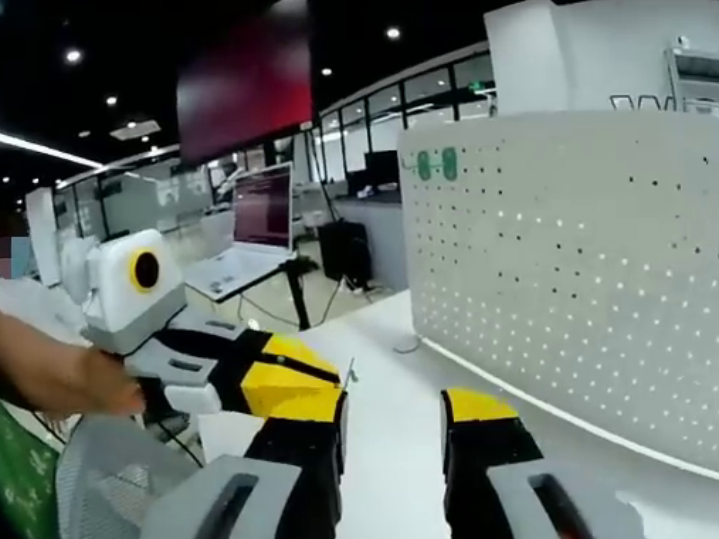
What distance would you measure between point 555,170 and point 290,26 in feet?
2.02

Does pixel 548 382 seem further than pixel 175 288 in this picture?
Yes

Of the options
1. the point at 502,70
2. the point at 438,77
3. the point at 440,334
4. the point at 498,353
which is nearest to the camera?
the point at 498,353

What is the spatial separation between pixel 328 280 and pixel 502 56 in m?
2.81

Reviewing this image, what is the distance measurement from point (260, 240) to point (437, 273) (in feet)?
1.93

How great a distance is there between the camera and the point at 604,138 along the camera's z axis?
180 millimetres

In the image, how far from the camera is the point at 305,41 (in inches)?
19.07

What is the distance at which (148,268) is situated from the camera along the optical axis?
0.15 m

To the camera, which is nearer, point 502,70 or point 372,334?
point 372,334

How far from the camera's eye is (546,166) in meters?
0.25

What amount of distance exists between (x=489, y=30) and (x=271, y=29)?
260.5 centimetres

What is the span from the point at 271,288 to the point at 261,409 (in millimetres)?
3163

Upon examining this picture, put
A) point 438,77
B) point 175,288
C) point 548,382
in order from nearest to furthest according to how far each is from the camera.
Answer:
1. point 175,288
2. point 548,382
3. point 438,77

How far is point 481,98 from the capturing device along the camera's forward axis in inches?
120.51

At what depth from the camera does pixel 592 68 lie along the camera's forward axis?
1493mm

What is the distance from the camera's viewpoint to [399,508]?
24.4cm

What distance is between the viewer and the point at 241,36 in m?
0.56

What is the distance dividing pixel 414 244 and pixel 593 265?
0.29m

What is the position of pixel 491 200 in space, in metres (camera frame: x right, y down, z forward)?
(0.155, -0.081, 0.324)

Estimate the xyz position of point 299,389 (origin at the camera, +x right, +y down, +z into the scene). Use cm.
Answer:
(-3.2, 6.2, 14.4)

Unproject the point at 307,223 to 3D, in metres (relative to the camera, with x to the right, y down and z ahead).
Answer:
(-0.872, -0.749, 4.856)

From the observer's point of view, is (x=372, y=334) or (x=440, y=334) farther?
(x=372, y=334)

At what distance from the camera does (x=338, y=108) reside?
17.123 ft
